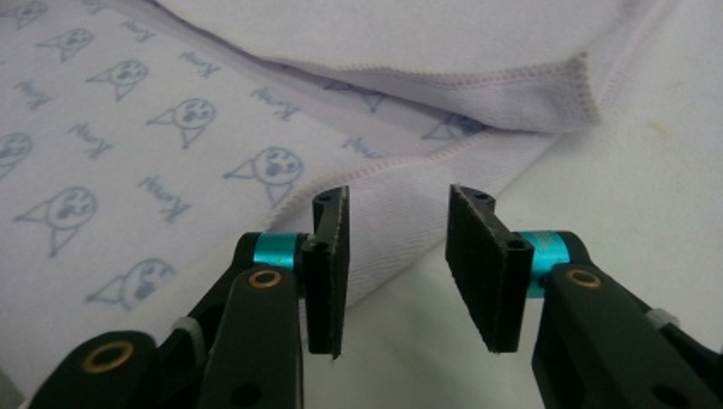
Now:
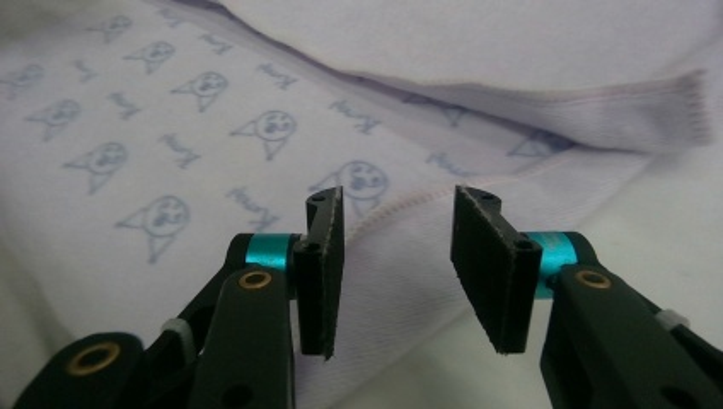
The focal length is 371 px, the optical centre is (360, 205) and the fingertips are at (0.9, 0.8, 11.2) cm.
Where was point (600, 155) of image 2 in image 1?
[509, 137]
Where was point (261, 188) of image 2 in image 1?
[175, 176]
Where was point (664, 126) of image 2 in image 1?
[557, 107]
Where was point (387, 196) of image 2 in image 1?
[301, 181]
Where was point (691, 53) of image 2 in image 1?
[595, 40]
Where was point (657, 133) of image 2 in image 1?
[552, 114]
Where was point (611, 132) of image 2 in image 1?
[512, 113]
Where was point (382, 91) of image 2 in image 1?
[305, 78]
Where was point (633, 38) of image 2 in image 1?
[547, 27]
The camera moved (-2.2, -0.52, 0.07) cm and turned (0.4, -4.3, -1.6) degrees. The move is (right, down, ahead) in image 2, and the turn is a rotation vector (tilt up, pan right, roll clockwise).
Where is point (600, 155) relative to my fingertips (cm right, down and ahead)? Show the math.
Match in image 1: (509, 137)
Lens distortion: small
Without the rotation = (509, 137) rotated by (-0.4, 4.3, 1.6) degrees = (544, 142)
Shift in x = 544 - 600 = -56 px
Pixels from centre = 544 - 360 = 184 px
Depth = (focal length × move right - pixels from centre × move ahead) / shift = (371 × (-2.2) - 184 × 0.07) / (-56) = (-816.2 - 12.88) / (-56) = -829.08 / (-56) = 14.8 cm
Right of the camera = (x - centre x) × depth / focal length = (600 - 360) × 14.8 / 371 = 9.6 cm
Down from the camera = (y - centre y) × depth / focal length = (155 - 205) × 14.8 / 371 = -2.0 cm
Offset = (right, down, depth) - fingertips = (9.6, -2.0, 14.8) - (0.9, 0.8, 11.2) = (8.7, -2.8, 3.6) cm
Is that point where the fingertips would close? no
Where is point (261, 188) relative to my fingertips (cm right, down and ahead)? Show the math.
Match in image 1: (175, 176)
Lens distortion: small
Without the rotation = (175, 176) rotated by (-0.4, 4.3, 1.6) degrees = (209, 175)
Shift in x = 209 - 261 = -52 px
Pixels from centre = 209 - 360 = -151 px
Depth = (focal length × move right - pixels from centre × move ahead) / shift = (371 × (-2.2) - (-151) × 0.07) / (-52) = (-816.2 - (-10.57)) / (-52) = -805.63 / (-52) = 15.5 cm
Right of the camera = (x - centre x) × depth / focal length = (261 - 360) × 15.5 / 371 = -4.1 cm
Down from the camera = (y - centre y) × depth / focal length = (188 - 205) × 15.5 / 371 = -0.7 cm
Offset = (right, down, depth) - fingertips = (-4.1, -0.7, 15.5) - (0.9, 0.8, 11.2) = (-5.0, -1.5, 4.3) cm
Is that point where the fingertips would close? no
